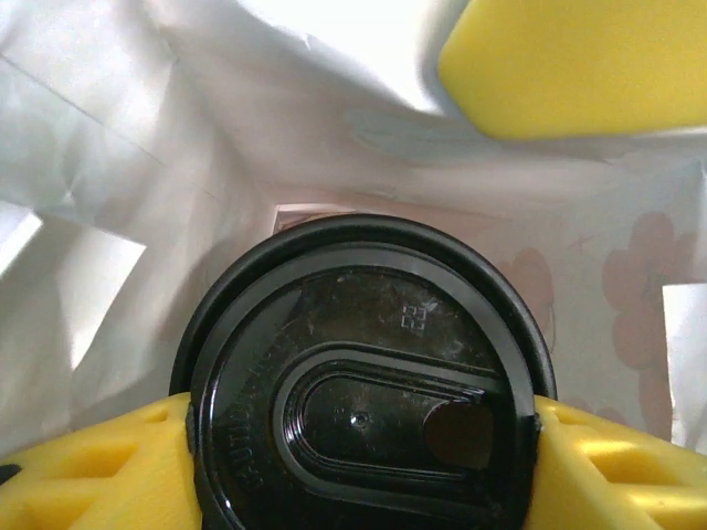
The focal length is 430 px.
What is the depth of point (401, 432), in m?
0.083
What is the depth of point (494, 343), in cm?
8.4
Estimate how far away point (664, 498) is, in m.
0.055
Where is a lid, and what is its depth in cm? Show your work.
Location: (361, 364)
Edges: (173, 372), (550, 372)
Size in the image = 550 − 173 = 377 px
Physical size ≈ 8.0 cm
Depth = focal length × physical size / size in the image = 430 × 8.0 / 377 = 9.1 cm
